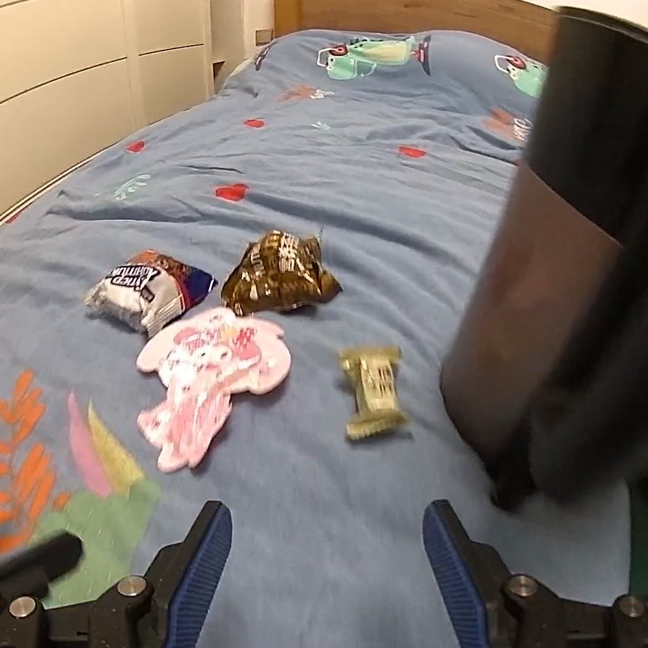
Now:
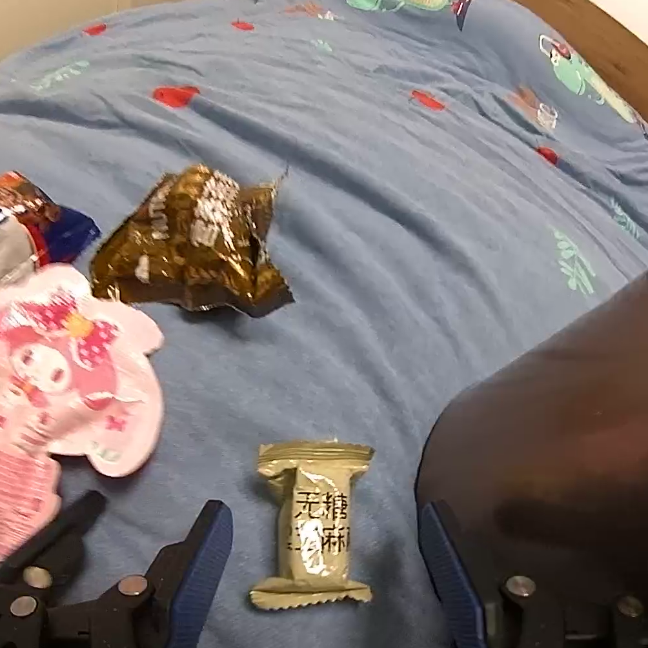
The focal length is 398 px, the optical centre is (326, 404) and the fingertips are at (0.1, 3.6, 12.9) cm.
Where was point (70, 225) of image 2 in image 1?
[198, 277]
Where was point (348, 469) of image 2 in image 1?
[388, 359]
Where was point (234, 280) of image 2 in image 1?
[309, 285]
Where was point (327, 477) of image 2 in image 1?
[377, 361]
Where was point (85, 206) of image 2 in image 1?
[202, 267]
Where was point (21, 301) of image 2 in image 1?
[192, 326]
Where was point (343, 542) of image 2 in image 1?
[392, 390]
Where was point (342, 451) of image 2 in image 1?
[383, 351]
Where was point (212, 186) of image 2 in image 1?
[284, 240]
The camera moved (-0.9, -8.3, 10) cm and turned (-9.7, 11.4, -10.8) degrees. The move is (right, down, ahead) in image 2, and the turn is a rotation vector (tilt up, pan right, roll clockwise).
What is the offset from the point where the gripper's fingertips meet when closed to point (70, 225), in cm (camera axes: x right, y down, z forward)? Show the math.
In image 1: (198, 277)
Lens distortion: too large to triangulate
Estimated depth ≈ 14.4 cm
Right of the camera ≈ -12.0 cm
Down from the camera ≈ -8.4 cm
From the fingertips = (right, down, depth) − fingertips = (-12.0, -8.4, 14.4) − (0.1, 3.6, 12.9) = (-12.1, -12.0, 1.5) cm
If I closed now, would that point be between the fingertips? no
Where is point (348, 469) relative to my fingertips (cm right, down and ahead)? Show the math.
In image 1: (388, 359)
Lens distortion: small
With the camera's turn undone = (388, 359) rotated by (9.7, -11.4, 10.8) degrees = (323, 295)
Disparity in y = 295 − 469 = -174 px
Pixels from centre = 295 − 404 = -109 px
Depth = (focal length × move down − pixels from centre × move ahead) ÷ disparity = (398 × (-8.3) − (-109) × 10) ÷ (-174) = (-3303.4 − (-1090)) ÷ (-174) = -2213.4 ÷ (-174) = 12.7 cm
Right of the camera = (x − centre x) × depth ÷ focal length = (348 − 326) × 12.7 ÷ 398 = 0.7 cm
Down from the camera = (y − centre y) × depth ÷ focal length = (469 − 404) × 12.7 ÷ 398 = 2.1 cm
From the fingertips = (right, down, depth) − fingertips = (0.7, 2.1, 12.7) − (0.1, 3.6, 12.9) = (0.6, -1.5, -0.2) cm
If I closed now, would that point be between the fingertips? maybe
